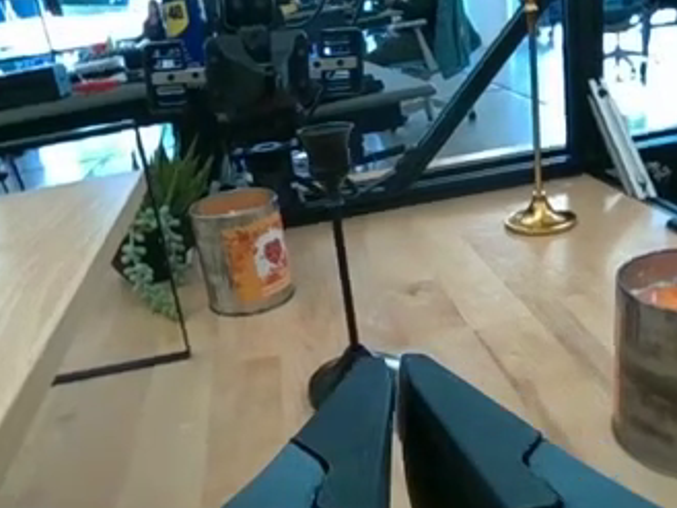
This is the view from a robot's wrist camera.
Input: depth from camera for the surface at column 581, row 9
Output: Depth: 708 millimeters.
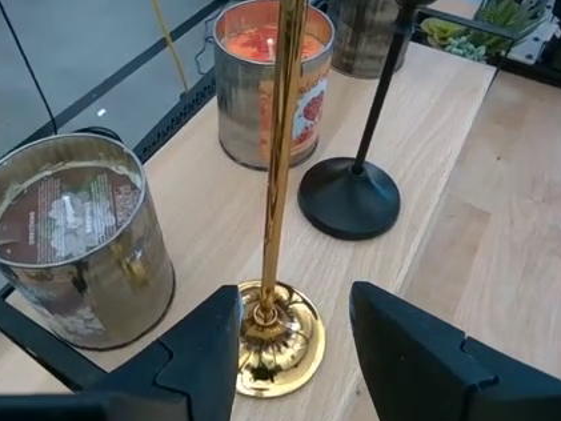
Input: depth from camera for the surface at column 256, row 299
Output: Depth: 238 millimeters.
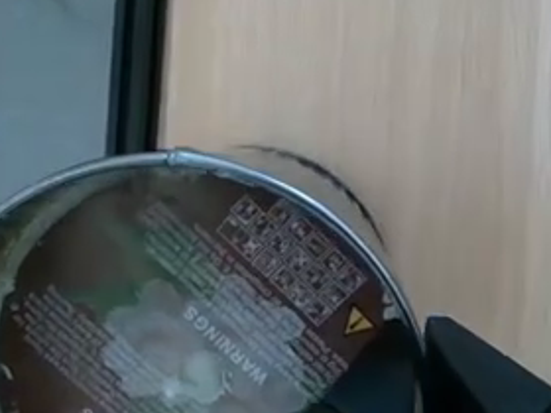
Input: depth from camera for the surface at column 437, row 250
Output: Depth: 166 millimeters.
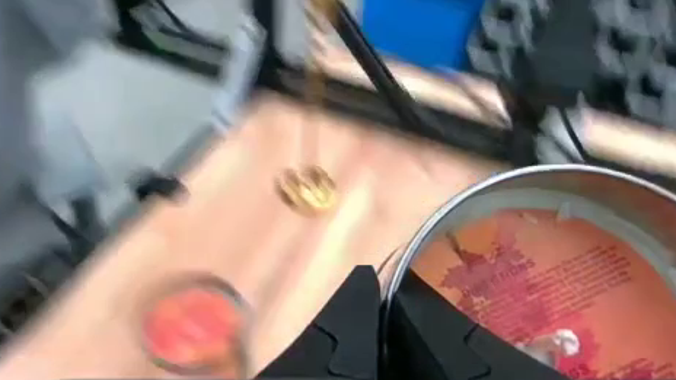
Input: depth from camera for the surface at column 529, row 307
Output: Depth: 117 millimeters.
